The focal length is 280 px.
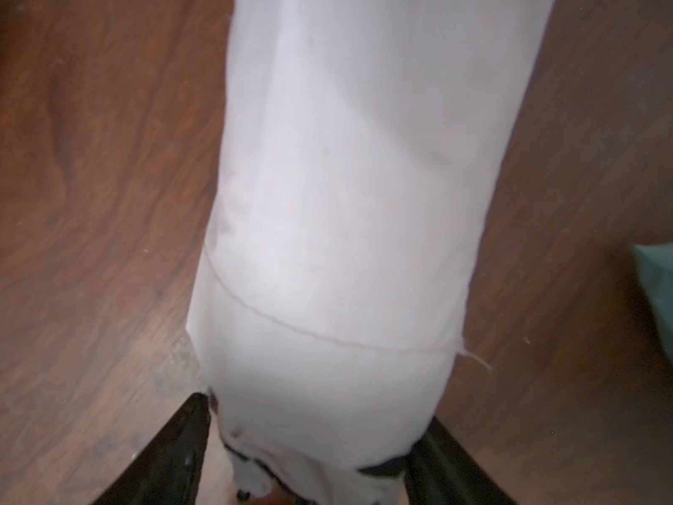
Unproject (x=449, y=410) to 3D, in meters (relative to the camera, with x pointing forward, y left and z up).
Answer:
(0.100, -0.038, -0.050)

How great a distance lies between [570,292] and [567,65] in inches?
2.50

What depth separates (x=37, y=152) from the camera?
8.4cm

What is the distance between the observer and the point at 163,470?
0.062m

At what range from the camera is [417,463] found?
0.077 m

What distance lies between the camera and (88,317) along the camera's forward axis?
0.092 metres

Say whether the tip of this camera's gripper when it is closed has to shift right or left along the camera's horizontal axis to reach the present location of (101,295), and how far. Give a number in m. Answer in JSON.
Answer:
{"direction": "left", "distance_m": 0.073}

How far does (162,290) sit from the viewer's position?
9.2 cm

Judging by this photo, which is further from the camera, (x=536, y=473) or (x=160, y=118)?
(x=536, y=473)

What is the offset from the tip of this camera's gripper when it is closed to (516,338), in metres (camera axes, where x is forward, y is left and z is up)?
(0.003, -0.067, 0.024)

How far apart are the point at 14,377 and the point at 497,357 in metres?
0.172

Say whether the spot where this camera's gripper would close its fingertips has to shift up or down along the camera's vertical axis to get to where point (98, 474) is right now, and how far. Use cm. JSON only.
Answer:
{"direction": "down", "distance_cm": 2.8}

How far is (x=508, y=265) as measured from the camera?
9.5cm

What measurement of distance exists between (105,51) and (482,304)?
140mm

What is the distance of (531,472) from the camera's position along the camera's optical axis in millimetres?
105

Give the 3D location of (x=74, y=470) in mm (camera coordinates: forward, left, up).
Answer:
(98, 99, -77)

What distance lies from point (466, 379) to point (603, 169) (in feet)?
0.240

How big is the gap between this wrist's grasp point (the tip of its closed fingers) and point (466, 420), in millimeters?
53

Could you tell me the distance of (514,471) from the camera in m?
0.104

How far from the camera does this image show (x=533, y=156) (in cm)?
9.2

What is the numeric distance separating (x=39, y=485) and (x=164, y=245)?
0.103 metres

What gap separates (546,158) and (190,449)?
0.130 meters

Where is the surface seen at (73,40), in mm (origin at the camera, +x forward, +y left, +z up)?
(80, 82, 61)
